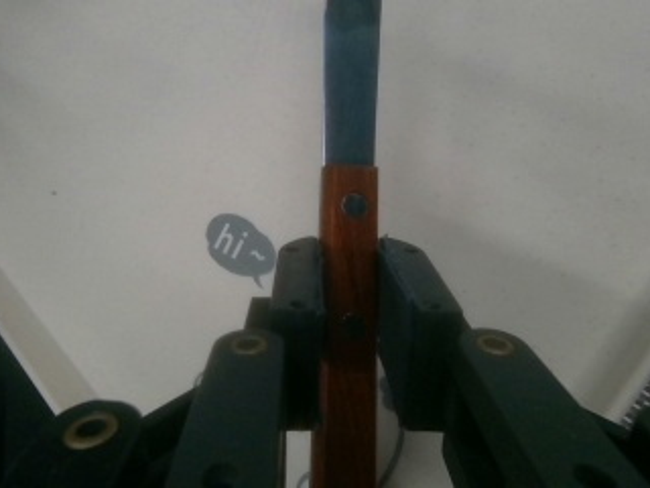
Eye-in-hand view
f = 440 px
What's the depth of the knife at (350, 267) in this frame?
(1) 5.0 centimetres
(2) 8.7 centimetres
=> 2
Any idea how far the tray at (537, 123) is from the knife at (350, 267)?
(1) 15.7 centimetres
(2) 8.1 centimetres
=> 2
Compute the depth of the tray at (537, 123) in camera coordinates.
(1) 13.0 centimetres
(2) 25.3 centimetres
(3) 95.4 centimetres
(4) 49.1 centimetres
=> 1
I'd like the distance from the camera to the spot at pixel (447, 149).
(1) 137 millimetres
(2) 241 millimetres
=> 1
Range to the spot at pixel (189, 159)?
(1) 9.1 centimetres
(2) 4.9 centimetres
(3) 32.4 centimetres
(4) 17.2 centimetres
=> 4
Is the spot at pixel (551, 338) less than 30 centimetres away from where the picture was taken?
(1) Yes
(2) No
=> 1
